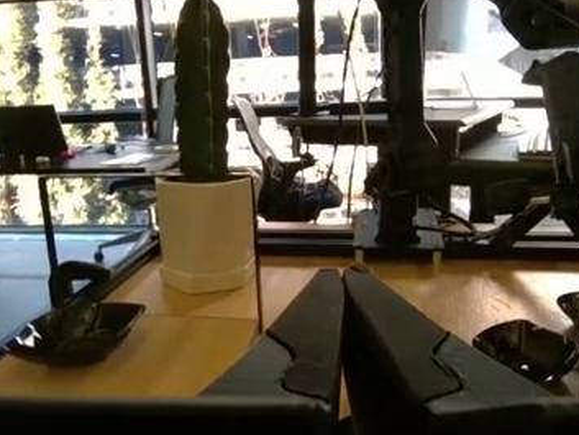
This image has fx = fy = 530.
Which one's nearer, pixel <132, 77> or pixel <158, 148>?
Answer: pixel <158, 148>
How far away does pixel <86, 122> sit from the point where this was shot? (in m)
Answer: approximately 3.29m
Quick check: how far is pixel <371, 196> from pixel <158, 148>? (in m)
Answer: approximately 1.62m
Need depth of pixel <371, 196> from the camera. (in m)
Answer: approximately 0.77m
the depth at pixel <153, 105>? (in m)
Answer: approximately 3.21m
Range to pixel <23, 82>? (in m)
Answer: approximately 3.26m
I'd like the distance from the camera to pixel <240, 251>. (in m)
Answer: approximately 0.65m
